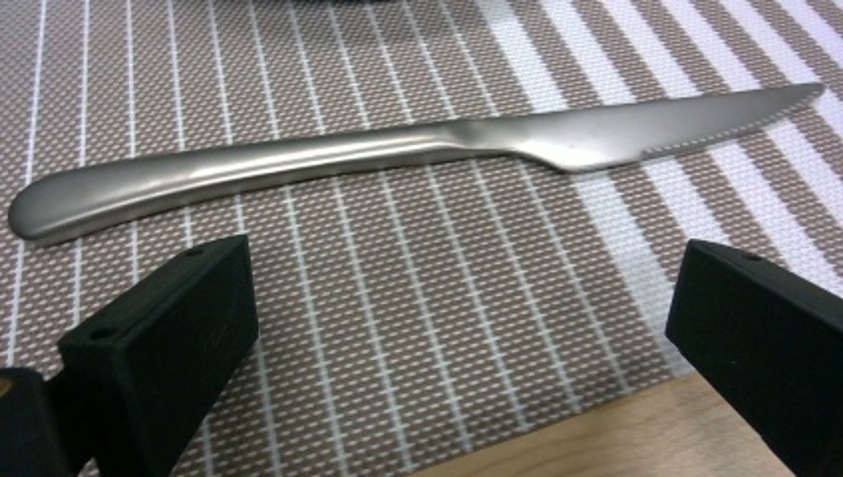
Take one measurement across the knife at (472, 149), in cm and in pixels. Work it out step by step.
Real size: about 22.6 cm
Edges: (9, 212), (807, 104)
Size in pixels = sqrt((807 - 9)^2 + (212 - 104)^2) = 805 px
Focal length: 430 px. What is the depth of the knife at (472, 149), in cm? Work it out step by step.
Depth = focal length * real size / size in pixels = 430 * 22.6 / 805 = 12.1 cm
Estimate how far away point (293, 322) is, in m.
0.100
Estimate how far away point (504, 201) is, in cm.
11.6
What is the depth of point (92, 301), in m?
0.099
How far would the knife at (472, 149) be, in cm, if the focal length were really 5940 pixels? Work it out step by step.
Depth = focal length * real size / size in pixels = 5940 * 22.6 / 805 = 166.8 cm
